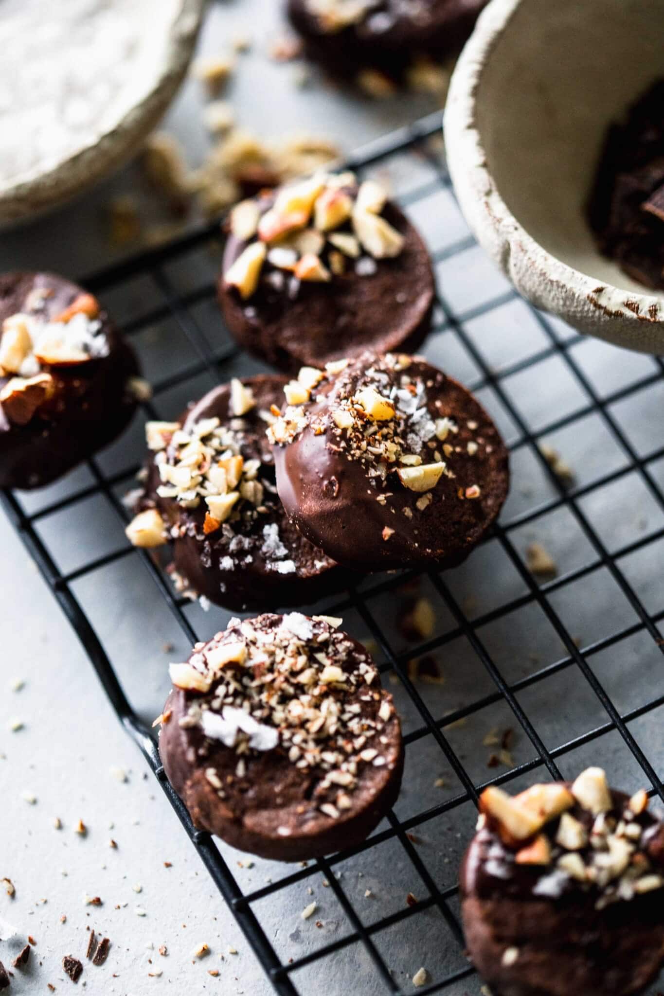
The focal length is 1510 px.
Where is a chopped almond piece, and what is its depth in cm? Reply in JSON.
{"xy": [509, 815], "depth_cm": 29.6}
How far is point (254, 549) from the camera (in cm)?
33.1
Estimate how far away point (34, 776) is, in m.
0.361
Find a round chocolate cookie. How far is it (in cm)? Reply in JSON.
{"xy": [283, 738], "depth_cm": 30.8}
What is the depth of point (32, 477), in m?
0.358
